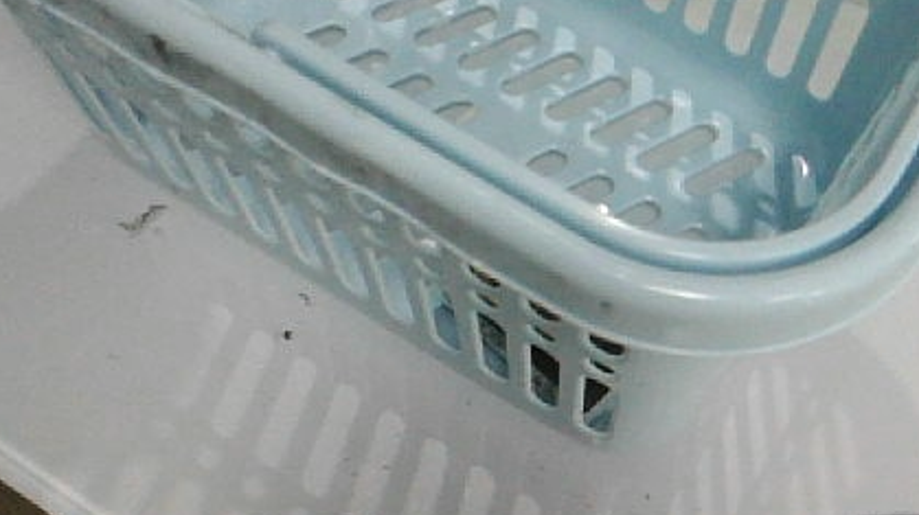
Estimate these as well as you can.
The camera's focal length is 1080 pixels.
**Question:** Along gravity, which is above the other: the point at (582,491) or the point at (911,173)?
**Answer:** the point at (911,173)

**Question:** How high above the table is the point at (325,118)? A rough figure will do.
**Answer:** 7 inches

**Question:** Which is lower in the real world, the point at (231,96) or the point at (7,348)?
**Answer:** the point at (7,348)

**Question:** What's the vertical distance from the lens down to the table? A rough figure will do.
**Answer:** 14 inches

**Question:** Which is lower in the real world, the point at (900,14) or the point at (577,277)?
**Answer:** the point at (900,14)

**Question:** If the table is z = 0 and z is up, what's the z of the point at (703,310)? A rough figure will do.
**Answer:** 7 inches

